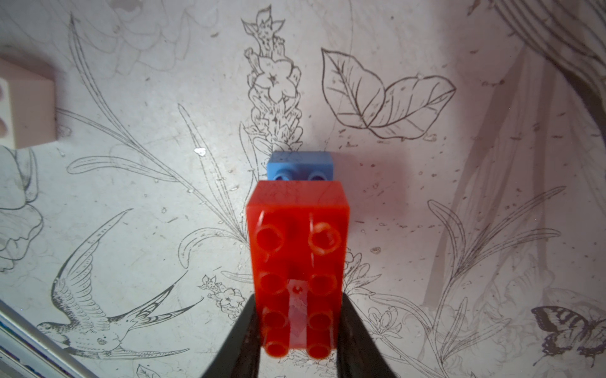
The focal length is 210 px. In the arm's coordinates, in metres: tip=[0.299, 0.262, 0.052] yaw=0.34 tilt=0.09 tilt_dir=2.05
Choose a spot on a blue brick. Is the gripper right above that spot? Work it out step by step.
Blue brick: at (289, 166)
Going straight down, the gripper lands at: (299, 306)
Offset right in the image ≈ -0.005 m
Offset up in the image ≈ 0.051 m
Image right, in the arm's axes = (cos(yaw), sin(yaw)) = (cos(0.34), sin(0.34)) = (0.943, 0.333)
Image up, in the arm's axes = (-sin(yaw), cos(yaw)) = (-0.333, 0.943)
Move = offset right × image right + offset up × image up = -0.005 × (0.943, 0.333) + 0.051 × (-0.333, 0.943) = (-0.022, 0.046) m
New position = tip + move = (0.299, 0.262) + (-0.022, 0.046) = (0.277, 0.308) m
Distance to move = √((-0.022)² + 0.046²) = 0.051 m
Lined up (within 0.02 m)? 0.051 ≥ 0.02, so no
